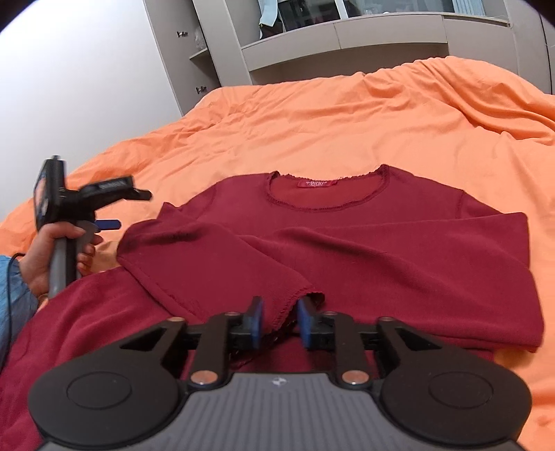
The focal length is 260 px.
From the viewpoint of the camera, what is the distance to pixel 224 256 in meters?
0.253

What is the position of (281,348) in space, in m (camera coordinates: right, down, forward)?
(0.001, 0.070, 0.159)

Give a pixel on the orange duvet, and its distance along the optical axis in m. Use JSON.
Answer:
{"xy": [347, 121], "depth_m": 0.576}

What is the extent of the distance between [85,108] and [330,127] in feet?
5.092

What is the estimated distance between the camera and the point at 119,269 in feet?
0.944

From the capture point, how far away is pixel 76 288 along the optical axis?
0.713 ft

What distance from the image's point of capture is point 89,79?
1.049 metres

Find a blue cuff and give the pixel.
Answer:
(14,288)

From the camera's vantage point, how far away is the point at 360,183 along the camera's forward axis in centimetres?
31.5

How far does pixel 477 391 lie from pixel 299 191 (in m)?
0.316

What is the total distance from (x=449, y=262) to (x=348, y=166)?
0.250m

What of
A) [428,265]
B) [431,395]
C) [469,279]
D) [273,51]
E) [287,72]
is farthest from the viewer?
[287,72]

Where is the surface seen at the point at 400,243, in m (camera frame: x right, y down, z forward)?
(0.101, 0.001, 0.200)

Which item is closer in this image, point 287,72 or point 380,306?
point 380,306

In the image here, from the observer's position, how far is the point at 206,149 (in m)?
0.735

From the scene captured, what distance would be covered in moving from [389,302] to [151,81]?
204.8cm

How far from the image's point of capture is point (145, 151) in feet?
2.612

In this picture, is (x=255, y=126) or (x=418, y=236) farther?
(x=255, y=126)

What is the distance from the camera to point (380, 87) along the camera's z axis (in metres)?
0.582
